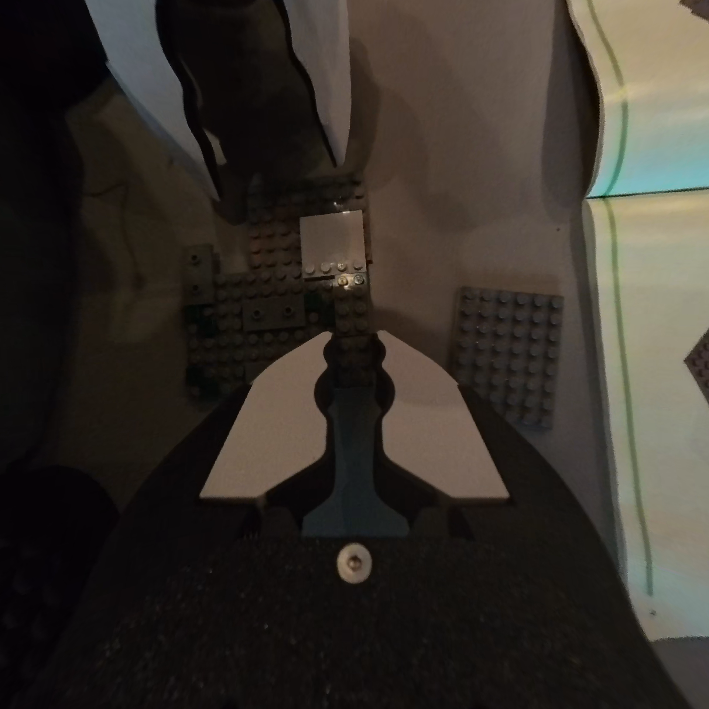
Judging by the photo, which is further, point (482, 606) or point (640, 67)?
point (640, 67)

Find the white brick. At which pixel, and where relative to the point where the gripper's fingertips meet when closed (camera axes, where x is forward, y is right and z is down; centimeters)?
(332, 245), offset (0.9, -1.2, -4.7)

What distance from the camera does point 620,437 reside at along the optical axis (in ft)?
0.44

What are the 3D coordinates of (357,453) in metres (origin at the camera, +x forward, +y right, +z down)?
(0.148, 0.002, 0.049)

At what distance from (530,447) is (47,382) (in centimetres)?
22.6

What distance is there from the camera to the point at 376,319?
6.04 inches

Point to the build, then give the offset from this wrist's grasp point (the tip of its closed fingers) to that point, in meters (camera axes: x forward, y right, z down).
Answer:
(268, 307), offset (0.009, -0.044, -0.016)

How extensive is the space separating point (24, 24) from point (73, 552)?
281 mm

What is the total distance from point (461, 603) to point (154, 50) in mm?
187

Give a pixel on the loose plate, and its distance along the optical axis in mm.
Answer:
(506, 356), 145 mm

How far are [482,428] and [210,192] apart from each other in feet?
0.52

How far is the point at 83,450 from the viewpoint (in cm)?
16.0

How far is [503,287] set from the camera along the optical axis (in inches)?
5.85

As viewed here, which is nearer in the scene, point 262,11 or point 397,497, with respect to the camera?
point 397,497

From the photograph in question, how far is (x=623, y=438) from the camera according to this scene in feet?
0.44

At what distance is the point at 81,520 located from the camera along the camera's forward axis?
14.5 cm

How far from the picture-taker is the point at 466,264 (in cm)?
15.1

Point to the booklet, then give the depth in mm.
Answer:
(652,268), 139 mm

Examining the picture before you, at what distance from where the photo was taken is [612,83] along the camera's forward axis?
0.13m

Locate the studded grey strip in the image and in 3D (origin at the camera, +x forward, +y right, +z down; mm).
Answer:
(353, 318), at (149, -1, -18)

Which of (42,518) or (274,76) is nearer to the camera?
(42,518)

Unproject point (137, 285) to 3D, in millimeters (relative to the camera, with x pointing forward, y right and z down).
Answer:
(166, -121, -39)
